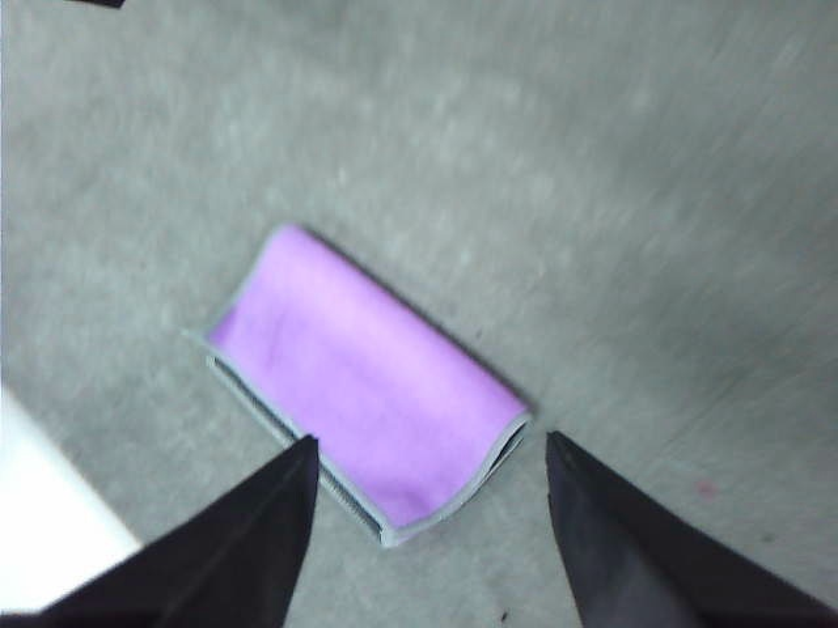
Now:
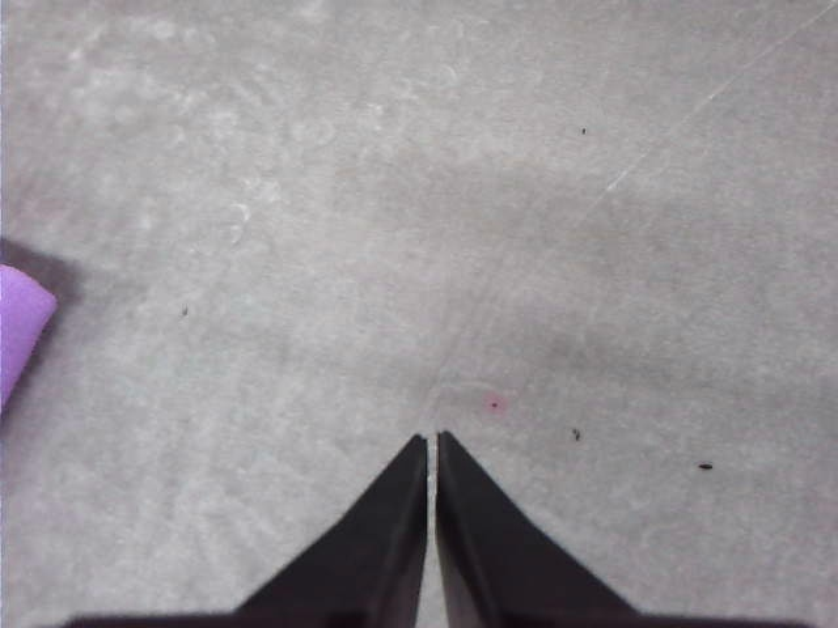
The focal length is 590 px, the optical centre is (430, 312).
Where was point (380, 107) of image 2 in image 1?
[673, 210]
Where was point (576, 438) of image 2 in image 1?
[769, 539]
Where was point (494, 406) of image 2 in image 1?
[703, 491]
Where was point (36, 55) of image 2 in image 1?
[408, 101]
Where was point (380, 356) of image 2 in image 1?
[620, 417]
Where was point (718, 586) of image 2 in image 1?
out of view
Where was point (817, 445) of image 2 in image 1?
out of view
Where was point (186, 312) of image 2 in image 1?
[480, 335]
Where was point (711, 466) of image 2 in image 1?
out of view
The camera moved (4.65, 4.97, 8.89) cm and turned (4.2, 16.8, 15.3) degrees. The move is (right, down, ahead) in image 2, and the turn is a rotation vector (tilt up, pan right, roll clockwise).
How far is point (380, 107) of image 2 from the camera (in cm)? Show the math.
In image 1: (673, 210)
Lens distortion: small
Corrected for the turn = (673, 210) rotated by (-4.2, -16.8, -15.3) degrees = (461, 225)
Shift in y = 225 − 107 = 118 px
Pixels from centre = 225 − 312 = -87 px
Depth = (focal length × move down − pixels from centre × move ahead) / shift = (590 × 4.97 − (-87) × 8.89) / 118 = (2932.3 − (-773.43)) / 118 = 3705.73 / 118 = 31.4 cm
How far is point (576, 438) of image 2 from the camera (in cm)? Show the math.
In image 1: (769, 539)
Lens distortion: small
Corrected for the turn = (769, 539) rotated by (-4.2, -16.8, -15.3) degrees = (620, 491)
Shift in y = 491 − 438 = 53 px
Pixels from centre = 491 − 312 = 179 px
Depth = (focal length × move down − pixels from centre × move ahead) / shift = (590 × 4.97 − 179 × 8.89) / 53 = (2932.3 − 1591.31) / 53 = 1340.99 / 53 = 25.3 cm
